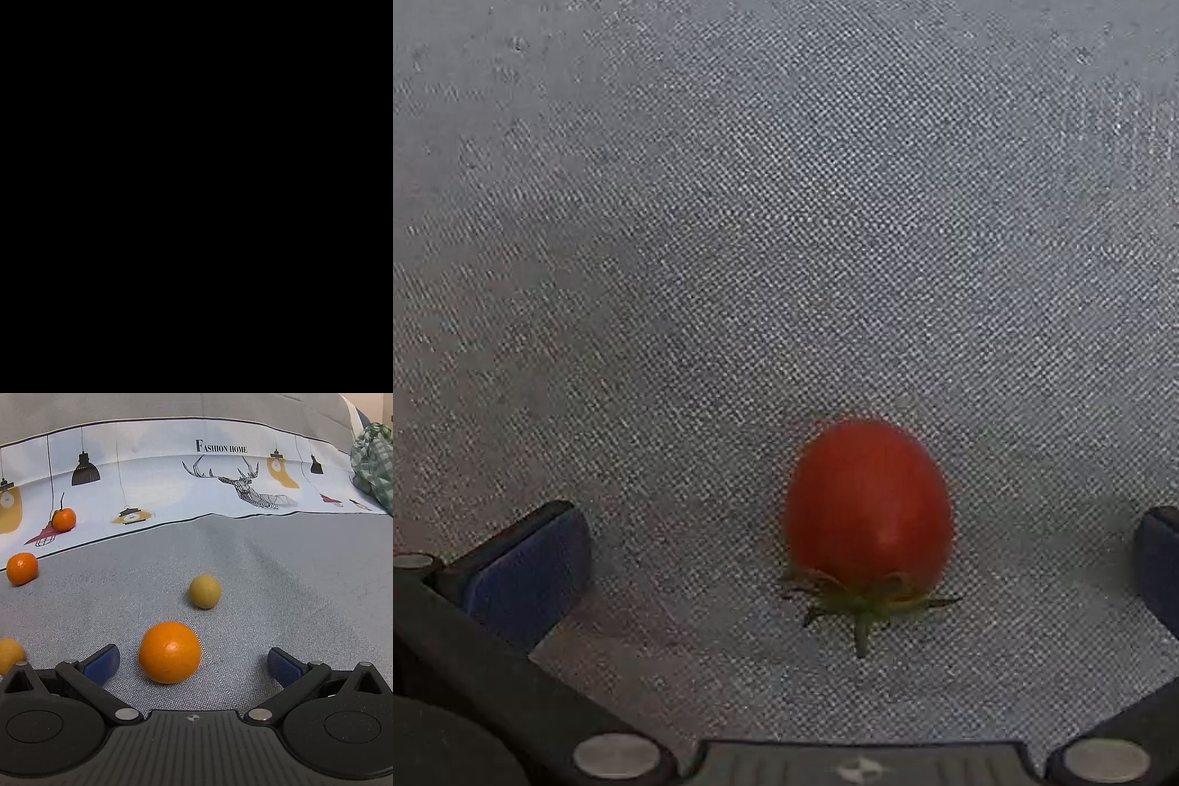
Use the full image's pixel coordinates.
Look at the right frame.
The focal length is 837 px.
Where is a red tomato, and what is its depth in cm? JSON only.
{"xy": [870, 502], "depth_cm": 13.6}
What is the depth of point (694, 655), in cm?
14.1
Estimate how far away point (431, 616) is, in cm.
7.9
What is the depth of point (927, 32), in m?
0.184
